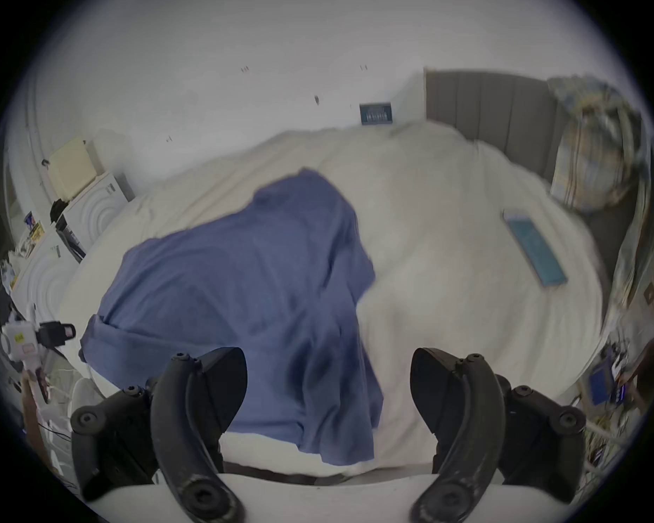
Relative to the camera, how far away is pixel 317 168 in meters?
0.42

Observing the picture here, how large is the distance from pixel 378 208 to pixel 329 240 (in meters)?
0.10

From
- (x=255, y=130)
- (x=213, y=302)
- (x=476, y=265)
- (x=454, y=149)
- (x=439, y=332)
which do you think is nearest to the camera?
(x=439, y=332)

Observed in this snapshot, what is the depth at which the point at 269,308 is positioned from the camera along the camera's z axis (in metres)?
0.21

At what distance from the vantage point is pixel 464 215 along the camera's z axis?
0.24 meters

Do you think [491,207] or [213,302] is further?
[491,207]

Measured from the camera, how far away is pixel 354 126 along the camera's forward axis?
0.88 meters

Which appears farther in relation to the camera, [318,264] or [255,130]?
[255,130]

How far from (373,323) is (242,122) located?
121.7 centimetres

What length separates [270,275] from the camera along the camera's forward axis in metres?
0.23

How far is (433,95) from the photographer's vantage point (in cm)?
64.2

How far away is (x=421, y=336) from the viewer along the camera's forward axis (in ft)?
0.50

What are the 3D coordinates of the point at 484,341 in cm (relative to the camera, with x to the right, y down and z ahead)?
(14.1, 7.2, 13.3)

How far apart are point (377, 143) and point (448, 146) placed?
213 millimetres

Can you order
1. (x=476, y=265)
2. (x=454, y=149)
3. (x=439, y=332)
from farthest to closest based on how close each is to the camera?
(x=454, y=149)
(x=476, y=265)
(x=439, y=332)

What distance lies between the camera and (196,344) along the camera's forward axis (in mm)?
190

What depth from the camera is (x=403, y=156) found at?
40.5 cm

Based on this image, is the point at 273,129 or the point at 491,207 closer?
the point at 491,207

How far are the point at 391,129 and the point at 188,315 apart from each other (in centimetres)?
83.8

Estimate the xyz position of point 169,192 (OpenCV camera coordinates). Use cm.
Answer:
(-60.4, -26.1, 57.7)

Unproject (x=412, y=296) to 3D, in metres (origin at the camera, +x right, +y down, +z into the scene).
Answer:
(0.082, 0.034, 0.179)

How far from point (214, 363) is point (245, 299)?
0.14 m

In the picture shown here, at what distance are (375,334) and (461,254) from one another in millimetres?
142
